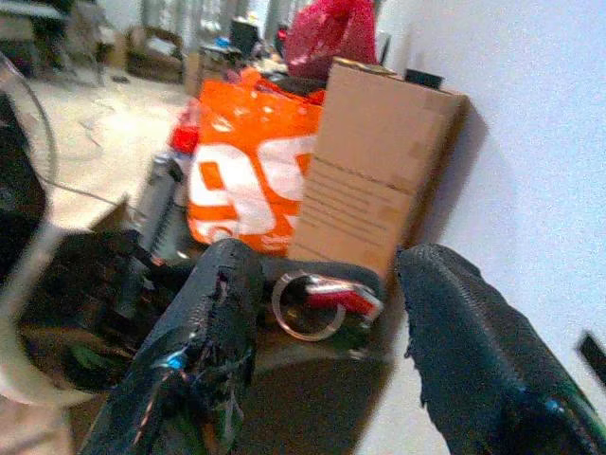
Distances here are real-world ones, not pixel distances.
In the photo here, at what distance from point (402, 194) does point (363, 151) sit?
83mm

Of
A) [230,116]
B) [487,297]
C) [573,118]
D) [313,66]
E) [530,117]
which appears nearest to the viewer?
[487,297]

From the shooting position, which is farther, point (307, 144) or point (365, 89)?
point (307, 144)

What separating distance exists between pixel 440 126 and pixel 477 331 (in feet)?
1.544

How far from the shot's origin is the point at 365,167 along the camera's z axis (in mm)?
537

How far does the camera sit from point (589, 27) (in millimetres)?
350

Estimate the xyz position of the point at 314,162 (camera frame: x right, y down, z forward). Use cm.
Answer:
(1.8, -9.2, 57.4)

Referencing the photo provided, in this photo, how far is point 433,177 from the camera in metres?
0.591

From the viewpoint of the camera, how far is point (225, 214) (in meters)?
0.728

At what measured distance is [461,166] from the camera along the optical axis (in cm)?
54.7

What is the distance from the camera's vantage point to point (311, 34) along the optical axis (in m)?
1.043

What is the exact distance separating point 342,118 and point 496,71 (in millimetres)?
217

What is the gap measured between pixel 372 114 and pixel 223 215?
1.156ft

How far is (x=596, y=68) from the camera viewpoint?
32.5 cm

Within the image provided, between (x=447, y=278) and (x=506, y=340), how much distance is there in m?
0.018

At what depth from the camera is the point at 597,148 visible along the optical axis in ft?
0.976

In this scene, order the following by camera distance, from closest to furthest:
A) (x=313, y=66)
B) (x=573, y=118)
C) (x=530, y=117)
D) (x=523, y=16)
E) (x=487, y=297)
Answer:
(x=487, y=297) → (x=573, y=118) → (x=530, y=117) → (x=523, y=16) → (x=313, y=66)

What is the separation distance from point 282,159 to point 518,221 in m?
0.413

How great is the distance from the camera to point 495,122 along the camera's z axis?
48.3cm

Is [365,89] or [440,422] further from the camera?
[365,89]

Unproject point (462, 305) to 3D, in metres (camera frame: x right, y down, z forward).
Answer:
(0.030, 0.015, 0.070)

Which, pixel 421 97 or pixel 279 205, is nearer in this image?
pixel 421 97

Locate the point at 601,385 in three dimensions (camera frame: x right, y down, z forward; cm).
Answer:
(18.7, 10.1, 23.7)
